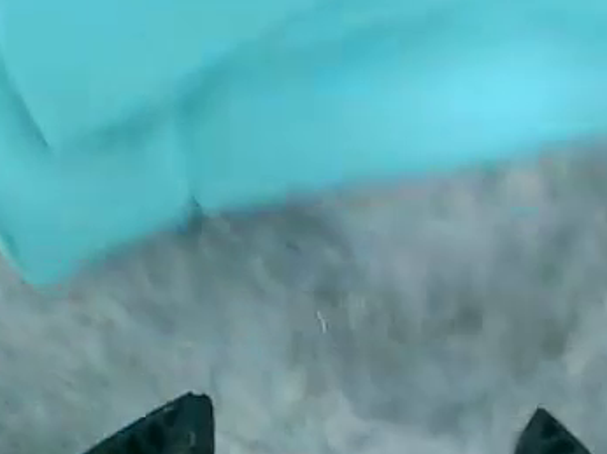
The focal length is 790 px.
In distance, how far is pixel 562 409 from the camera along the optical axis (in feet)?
0.593

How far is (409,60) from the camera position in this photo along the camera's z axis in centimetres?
14.0

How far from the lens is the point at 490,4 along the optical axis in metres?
0.139

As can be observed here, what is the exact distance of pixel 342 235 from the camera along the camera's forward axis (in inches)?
6.54

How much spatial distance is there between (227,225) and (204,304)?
0.72 inches

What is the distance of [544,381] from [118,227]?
10.1 centimetres

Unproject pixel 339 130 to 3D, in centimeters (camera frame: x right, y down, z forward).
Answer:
(0.6, -1.7, 14.2)

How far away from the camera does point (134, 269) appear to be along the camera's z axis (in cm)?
16.5

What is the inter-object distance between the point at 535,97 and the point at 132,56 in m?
0.070

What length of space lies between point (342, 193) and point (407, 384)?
4.7cm

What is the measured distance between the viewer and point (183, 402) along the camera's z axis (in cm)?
12.7

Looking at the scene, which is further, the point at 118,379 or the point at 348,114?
the point at 118,379

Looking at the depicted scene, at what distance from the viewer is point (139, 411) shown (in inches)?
6.84

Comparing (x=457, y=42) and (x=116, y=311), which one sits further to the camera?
(x=116, y=311)

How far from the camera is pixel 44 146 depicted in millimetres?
133

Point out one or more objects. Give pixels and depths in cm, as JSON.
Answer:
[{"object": "teal shirt", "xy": [276, 13], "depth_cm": 13.1}]

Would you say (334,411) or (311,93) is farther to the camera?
(334,411)

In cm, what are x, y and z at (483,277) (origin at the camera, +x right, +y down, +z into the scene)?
(3.9, 1.1, 17.1)
